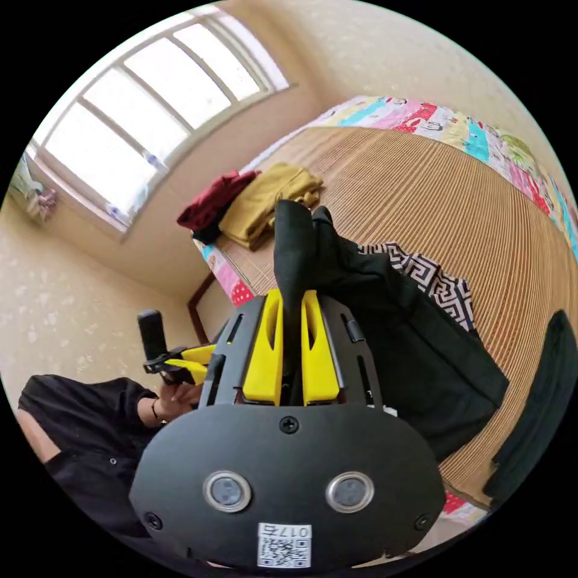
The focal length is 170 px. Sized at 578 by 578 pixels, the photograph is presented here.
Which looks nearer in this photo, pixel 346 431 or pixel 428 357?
pixel 346 431

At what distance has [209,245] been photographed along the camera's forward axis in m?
0.527

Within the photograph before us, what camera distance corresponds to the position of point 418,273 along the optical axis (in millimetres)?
210

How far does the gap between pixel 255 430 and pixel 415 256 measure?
29.7cm

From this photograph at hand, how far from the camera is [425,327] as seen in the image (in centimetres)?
17.9

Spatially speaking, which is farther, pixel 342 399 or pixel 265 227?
pixel 265 227

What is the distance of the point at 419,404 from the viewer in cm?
14.9

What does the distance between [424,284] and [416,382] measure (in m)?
0.140

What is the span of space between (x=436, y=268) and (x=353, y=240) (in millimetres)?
153

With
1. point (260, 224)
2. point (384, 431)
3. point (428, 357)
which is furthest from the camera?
point (260, 224)

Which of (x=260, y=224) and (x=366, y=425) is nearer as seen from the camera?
(x=366, y=425)

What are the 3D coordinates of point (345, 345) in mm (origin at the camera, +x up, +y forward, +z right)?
(-25, 76, 28)

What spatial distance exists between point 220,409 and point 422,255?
0.310m

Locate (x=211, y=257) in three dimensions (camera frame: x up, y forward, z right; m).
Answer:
(0.112, 0.492, -0.240)

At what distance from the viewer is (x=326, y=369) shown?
0.067 meters

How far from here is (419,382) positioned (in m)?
0.160

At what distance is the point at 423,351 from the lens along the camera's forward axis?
172mm

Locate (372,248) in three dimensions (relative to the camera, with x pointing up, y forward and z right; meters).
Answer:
(0.075, 0.257, 0.143)

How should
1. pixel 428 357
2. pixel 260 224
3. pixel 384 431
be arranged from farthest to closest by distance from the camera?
1. pixel 260 224
2. pixel 428 357
3. pixel 384 431

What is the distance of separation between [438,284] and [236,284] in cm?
39.8

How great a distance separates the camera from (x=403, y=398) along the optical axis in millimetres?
162

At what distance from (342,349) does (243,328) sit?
0.050 metres

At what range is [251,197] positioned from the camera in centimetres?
41.8
